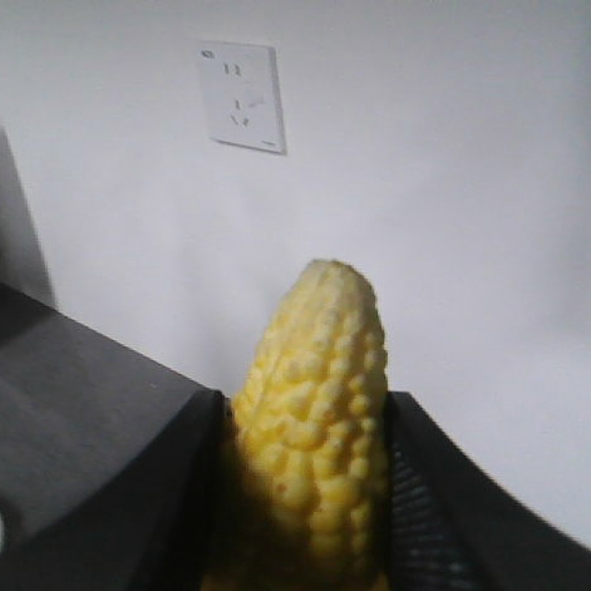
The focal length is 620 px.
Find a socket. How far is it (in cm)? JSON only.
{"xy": [242, 94], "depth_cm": 54.3}
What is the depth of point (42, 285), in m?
1.020
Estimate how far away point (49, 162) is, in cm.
82.1
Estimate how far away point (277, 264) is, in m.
0.635
